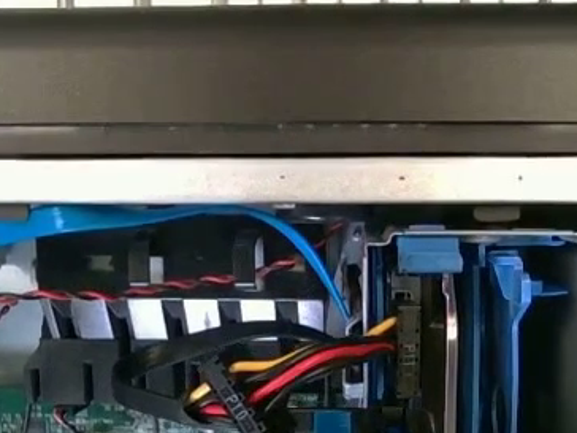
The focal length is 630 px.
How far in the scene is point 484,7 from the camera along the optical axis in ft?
0.493

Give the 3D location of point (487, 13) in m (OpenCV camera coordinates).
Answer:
(0.048, -0.048, 0.148)

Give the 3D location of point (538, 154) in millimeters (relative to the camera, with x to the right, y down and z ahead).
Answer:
(60, -15, 145)

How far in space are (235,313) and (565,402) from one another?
0.120 meters

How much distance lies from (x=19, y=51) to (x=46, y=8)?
1.5 centimetres

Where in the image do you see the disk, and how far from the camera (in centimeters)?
(447, 344), 16.8 centimeters

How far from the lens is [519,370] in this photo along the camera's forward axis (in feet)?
0.606

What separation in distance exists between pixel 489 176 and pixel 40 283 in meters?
0.166

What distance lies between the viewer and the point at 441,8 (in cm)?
15.1

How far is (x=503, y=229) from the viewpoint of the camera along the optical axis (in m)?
0.159

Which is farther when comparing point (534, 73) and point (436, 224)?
point (436, 224)

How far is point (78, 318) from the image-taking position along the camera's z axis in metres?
0.237

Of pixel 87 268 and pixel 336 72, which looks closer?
pixel 336 72

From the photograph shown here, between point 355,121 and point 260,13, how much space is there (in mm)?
36

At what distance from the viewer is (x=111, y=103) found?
0.155 m

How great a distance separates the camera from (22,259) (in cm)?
23.5

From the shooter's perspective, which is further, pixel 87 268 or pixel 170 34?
pixel 87 268

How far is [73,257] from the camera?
232mm

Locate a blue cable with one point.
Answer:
[124,218]
